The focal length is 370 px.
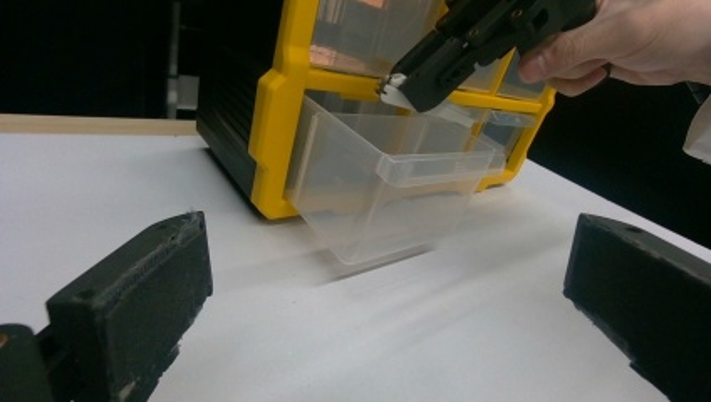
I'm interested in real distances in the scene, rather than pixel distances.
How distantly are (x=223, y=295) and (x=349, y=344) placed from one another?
3.15 inches

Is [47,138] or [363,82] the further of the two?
[47,138]

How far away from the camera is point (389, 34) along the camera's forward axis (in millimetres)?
272

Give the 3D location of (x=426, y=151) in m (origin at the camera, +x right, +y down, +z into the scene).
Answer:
(0.060, -0.042, 0.307)

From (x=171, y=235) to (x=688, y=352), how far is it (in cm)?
9.8

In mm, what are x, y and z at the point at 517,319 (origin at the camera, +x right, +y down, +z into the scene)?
(121, 88, 271)

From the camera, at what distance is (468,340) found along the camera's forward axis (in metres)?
0.238

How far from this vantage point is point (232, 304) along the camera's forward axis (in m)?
0.213

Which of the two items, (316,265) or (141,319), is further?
(316,265)

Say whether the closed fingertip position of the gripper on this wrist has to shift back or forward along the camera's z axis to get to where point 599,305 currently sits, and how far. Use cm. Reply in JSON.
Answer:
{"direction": "back", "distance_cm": 3.5}

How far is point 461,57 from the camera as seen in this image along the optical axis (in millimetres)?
201

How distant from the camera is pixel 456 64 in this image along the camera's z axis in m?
0.200

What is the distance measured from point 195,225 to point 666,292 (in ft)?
0.305

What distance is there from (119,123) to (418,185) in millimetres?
328

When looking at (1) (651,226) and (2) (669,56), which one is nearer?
(2) (669,56)

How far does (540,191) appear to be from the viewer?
54.7 centimetres

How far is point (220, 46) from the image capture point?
0.978 ft

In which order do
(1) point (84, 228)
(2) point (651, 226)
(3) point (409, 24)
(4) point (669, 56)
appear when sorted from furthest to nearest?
(2) point (651, 226)
(3) point (409, 24)
(1) point (84, 228)
(4) point (669, 56)

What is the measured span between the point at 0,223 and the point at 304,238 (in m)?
0.188

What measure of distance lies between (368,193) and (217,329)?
0.367 feet

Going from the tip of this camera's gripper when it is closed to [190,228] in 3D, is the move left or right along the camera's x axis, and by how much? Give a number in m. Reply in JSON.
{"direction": "left", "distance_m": 0.045}

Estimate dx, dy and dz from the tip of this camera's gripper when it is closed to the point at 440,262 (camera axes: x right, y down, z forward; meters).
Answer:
(0.062, 0.044, 0.197)

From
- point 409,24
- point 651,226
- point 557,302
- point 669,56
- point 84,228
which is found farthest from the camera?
point 651,226

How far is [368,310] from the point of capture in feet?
0.781

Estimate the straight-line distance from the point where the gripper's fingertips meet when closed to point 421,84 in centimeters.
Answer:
12.2

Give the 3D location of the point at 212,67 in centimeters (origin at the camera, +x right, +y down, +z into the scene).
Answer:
(-12.5, -11.6, 31.5)

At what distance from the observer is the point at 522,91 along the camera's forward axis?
17.00 inches
